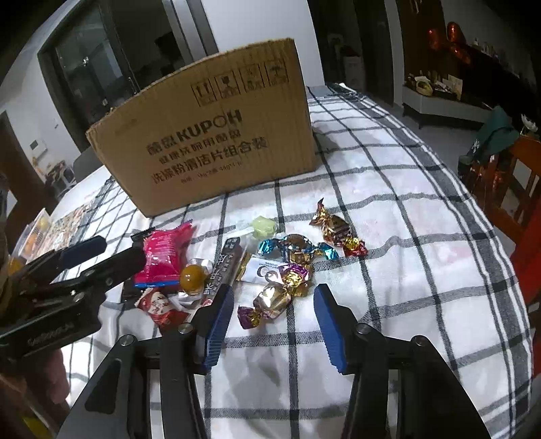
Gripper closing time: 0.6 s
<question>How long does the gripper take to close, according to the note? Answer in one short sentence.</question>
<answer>The gripper takes 0.6 s to close.</answer>
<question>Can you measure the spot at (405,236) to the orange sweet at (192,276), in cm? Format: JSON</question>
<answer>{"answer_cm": 18.4}</answer>
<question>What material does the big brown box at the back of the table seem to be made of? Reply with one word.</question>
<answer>Cardboard</answer>
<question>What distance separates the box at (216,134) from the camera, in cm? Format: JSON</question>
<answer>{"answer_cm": 18.0}</answer>
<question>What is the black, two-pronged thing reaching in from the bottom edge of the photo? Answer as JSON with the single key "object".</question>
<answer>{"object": "robot gripper"}</answer>
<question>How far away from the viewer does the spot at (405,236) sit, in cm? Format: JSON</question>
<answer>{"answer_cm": 15.2}</answer>
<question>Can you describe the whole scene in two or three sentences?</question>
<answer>A table with a white surface and dark grid lines holds a loose pile of small wrapped items in gold, purple, red, blue and other colours. A large brown box stands behind the pile, and black gripper parts reach in from the left and bottom of the view. Dark chairs and other furniture are visible in the background.</answer>
